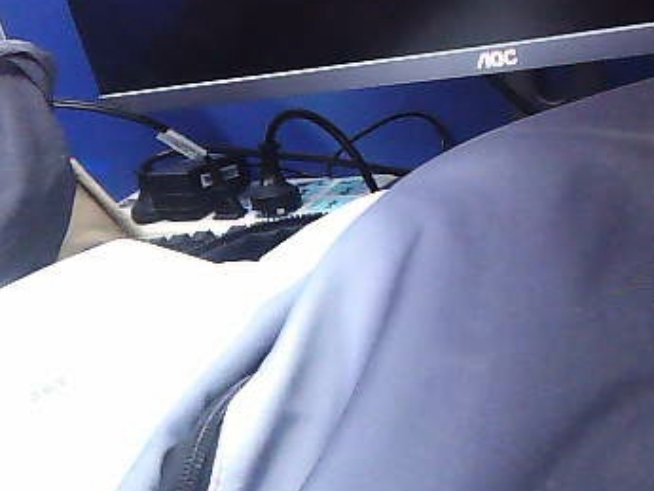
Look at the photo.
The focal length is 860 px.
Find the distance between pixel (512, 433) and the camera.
roughly 18.4 cm
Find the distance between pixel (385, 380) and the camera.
roughly 22.1 cm
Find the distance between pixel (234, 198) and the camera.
roughly 71.8 cm
